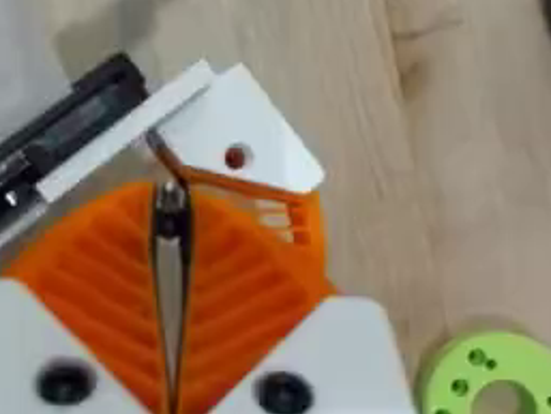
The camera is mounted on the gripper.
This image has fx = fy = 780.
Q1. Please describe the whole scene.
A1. A gripper with ribbed orange fingers and white mounts reaches over a light wooden surface. Near its fingertips are a white piece with a hole and a black and silver object. A bright green disc with holes is partly in view at the lower right.

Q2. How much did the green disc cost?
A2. The photo can't show that.

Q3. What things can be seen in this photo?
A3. There are orange gripper fingers with white mounts, a white piece with a hole, a black and silver object, and a green disc with holes on a wooden surface.

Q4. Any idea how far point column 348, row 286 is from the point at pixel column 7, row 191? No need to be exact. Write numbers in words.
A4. twenty-six centimetres

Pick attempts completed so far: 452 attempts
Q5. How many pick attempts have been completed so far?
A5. 452 attempts

